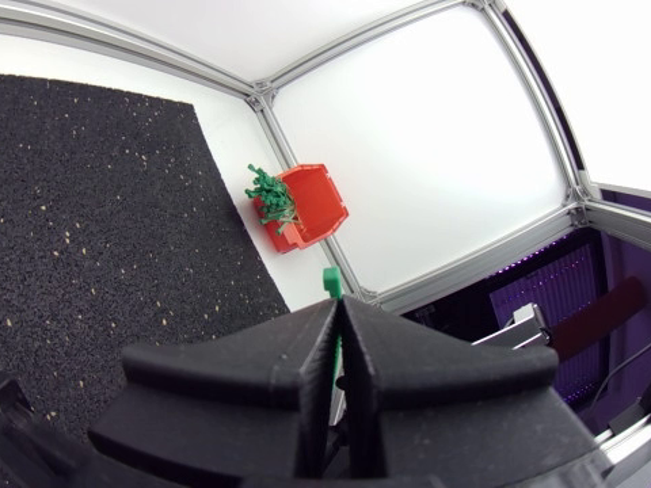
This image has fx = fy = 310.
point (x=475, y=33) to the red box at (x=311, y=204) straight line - 69.0 centimeters
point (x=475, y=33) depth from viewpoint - 65.1 centimeters
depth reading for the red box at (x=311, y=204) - 75.5 centimeters
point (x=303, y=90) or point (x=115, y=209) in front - point (x=115, y=209)
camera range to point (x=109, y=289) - 23.4 centimeters
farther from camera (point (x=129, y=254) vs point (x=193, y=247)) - point (x=193, y=247)
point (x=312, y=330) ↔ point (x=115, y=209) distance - 30.3 centimeters
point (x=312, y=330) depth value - 7.2 centimeters
